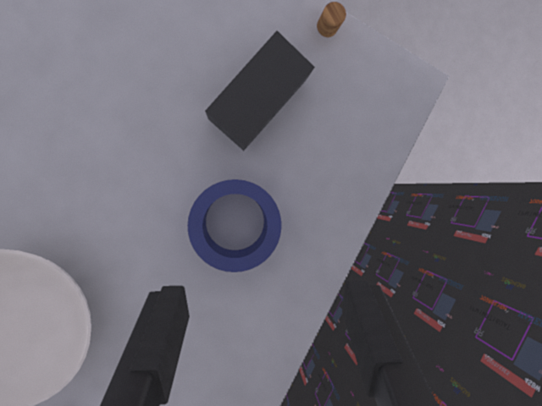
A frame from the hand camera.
The image puts the cylinder located at (331, 19) at a depth of 15.3 inches.
The distance from the camera to the block located at (259, 90) is 14.6 inches.
From the lens, the bowl located at (39, 328) is about 15.7 inches away.
Going straight from the bowl located at (39, 328) to the point at (290, 133) covers 15.8 inches.
From the viewpoint of this photo, the point at (431, 204) is 36.9 inches away.
The camera sees the point at (528, 159) at a depth of 59.0 inches.
